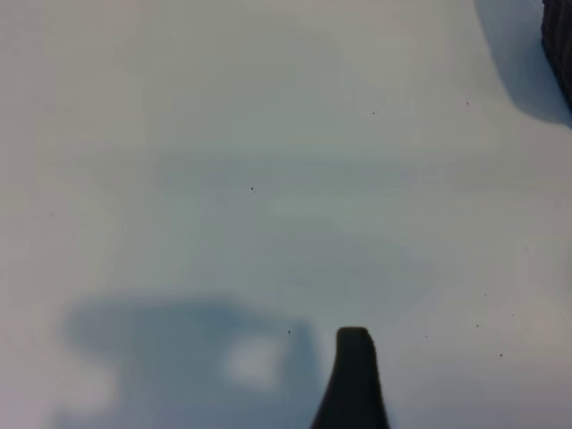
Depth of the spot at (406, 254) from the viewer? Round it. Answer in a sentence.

The distance between the lens and the spot at (406, 254) is 0.30 metres.

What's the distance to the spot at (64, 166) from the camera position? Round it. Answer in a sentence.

From the viewpoint of this photo, the spot at (64, 166) is 0.34 metres away.

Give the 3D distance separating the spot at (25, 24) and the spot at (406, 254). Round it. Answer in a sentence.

The estimated distance from the spot at (406, 254) to the spot at (25, 24) is 0.38 metres.

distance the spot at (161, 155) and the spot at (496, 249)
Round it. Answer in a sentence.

The 3D distance between the spot at (161, 155) and the spot at (496, 249) comes to 0.24 metres.

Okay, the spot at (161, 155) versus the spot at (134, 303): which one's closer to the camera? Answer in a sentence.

Of the spot at (161, 155) and the spot at (134, 303), the one in front from the camera's view is the spot at (134, 303).

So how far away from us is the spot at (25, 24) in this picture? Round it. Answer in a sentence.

The distance between the lens and the spot at (25, 24) is 0.42 metres.

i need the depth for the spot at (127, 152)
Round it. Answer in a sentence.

The camera is separated from the spot at (127, 152) by 0.34 metres.

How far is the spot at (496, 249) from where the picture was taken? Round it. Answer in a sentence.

The spot at (496, 249) lies at roughly 0.30 metres from the camera.

